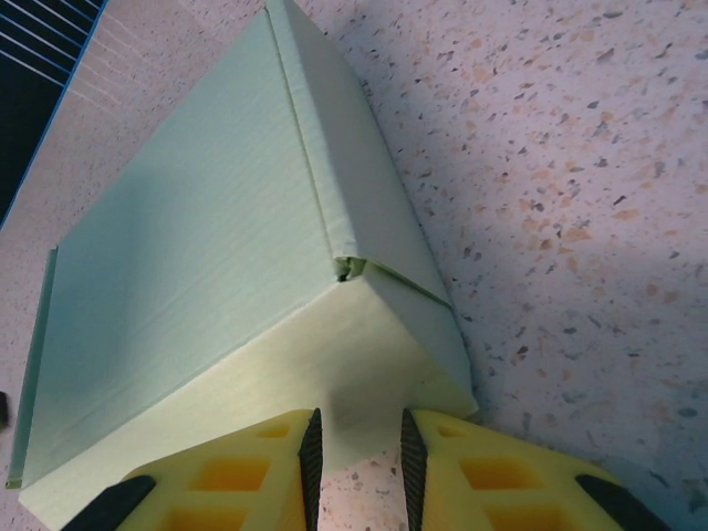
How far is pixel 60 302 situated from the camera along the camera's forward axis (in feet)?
0.545

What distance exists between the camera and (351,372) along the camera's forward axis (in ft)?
0.292

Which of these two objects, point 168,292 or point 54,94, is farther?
point 54,94

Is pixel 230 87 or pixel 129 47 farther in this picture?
pixel 129 47

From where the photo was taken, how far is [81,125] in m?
0.395

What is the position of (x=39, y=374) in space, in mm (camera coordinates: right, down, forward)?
(-116, 38, 157)

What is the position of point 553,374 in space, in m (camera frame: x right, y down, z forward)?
(0.041, 0.021, 0.089)

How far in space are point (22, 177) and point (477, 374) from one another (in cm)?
63.1

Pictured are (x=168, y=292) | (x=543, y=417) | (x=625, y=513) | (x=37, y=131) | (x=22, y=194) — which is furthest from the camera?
(x=37, y=131)

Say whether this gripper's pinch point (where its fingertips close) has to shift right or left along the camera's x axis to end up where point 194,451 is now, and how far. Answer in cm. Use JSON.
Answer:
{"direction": "left", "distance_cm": 2.8}

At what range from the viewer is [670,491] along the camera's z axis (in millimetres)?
72

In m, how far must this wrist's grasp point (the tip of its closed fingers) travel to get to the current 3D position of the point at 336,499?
0.031

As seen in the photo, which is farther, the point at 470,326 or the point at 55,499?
the point at 55,499

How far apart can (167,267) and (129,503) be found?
75 millimetres

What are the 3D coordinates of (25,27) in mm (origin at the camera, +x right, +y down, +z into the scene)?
(-390, -287, 508)

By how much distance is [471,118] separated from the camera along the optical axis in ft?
0.399

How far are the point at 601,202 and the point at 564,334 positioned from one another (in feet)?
0.098

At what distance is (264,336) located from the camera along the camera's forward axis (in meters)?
0.086

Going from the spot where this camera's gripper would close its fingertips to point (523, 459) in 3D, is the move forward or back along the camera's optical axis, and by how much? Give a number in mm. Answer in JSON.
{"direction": "back", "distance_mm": 25}

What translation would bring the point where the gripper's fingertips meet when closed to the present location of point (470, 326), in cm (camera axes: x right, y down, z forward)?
(2.6, -2.1, 1.0)

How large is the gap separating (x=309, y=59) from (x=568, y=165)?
73 mm

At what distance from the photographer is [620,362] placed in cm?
8.2

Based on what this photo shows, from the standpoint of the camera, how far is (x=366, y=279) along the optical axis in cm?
7.8

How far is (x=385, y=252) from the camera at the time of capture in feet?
0.289

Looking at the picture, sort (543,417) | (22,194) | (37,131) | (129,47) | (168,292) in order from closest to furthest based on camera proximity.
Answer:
1. (543,417)
2. (168,292)
3. (129,47)
4. (22,194)
5. (37,131)

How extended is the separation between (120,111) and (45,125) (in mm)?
297

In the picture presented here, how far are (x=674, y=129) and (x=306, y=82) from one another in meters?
0.082
